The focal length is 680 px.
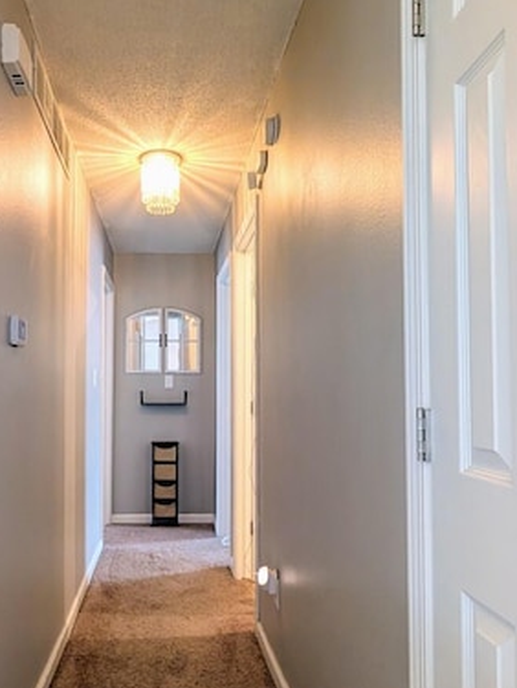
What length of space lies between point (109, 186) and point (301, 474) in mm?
2466

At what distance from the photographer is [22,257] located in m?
2.08

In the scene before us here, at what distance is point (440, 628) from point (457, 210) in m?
0.67

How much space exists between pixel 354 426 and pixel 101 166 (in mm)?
2556

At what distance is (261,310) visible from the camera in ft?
10.1

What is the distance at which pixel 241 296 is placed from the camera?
415 centimetres

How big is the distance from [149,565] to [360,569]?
10.4 feet

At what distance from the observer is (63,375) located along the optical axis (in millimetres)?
2918

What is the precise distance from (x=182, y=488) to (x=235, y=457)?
78.4 inches

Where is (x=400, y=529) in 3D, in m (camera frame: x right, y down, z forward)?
(0.26, 0.36, 1.33)

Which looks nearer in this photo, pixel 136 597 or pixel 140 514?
pixel 136 597

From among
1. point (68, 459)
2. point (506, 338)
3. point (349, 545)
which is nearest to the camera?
point (506, 338)

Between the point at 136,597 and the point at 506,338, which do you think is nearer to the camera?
the point at 506,338

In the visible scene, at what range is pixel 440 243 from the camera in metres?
1.18

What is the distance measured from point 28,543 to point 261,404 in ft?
4.19

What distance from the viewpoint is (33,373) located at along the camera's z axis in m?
2.27

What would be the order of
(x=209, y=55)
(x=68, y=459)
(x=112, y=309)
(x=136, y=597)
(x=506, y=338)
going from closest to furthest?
1. (x=506, y=338)
2. (x=209, y=55)
3. (x=68, y=459)
4. (x=136, y=597)
5. (x=112, y=309)

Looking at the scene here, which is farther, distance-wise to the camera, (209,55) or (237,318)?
(237,318)

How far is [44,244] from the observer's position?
2.49 metres

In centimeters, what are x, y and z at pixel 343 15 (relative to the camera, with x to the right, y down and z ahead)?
(20, -81, 180)

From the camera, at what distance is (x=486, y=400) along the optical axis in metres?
1.01

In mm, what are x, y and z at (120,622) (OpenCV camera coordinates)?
(-696, 1390, 3247)

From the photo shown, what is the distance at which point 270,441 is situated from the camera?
2843 millimetres
